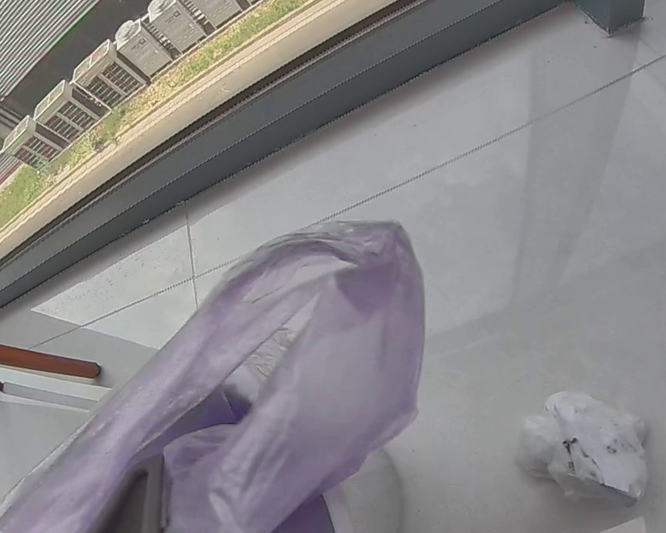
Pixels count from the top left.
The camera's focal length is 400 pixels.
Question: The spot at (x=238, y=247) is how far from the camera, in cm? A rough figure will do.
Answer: 53

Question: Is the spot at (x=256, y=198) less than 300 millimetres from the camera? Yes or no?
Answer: No.

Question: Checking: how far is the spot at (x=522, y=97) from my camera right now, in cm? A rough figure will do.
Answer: 46

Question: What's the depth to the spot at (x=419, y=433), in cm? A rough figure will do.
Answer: 38

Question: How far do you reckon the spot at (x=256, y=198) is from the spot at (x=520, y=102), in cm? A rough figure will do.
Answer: 35

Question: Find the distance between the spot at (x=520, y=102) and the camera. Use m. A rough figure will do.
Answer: 0.46

